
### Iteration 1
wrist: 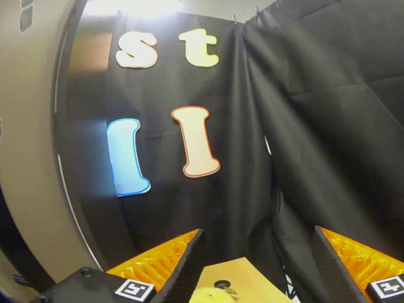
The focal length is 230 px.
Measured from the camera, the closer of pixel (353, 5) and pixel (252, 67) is pixel (353, 5).
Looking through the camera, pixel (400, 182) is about 38.8 centimeters away.

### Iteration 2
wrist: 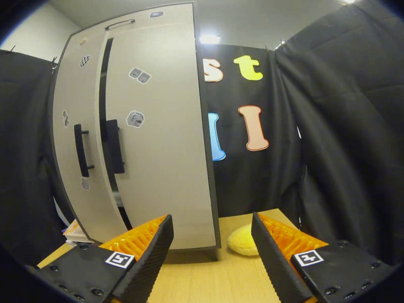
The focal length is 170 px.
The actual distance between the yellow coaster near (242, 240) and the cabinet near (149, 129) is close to 52.6 centimeters.
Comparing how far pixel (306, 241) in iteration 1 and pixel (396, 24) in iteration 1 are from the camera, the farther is pixel (306, 241) in iteration 1.
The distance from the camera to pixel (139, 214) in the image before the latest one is 73.1 centimeters.
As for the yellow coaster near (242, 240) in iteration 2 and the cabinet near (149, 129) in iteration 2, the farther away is the yellow coaster.
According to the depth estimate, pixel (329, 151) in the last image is 64.3 centimeters from the camera.
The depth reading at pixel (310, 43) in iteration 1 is 62.6 centimeters.
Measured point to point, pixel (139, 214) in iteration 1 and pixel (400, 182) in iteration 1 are 81.6 centimeters apart.
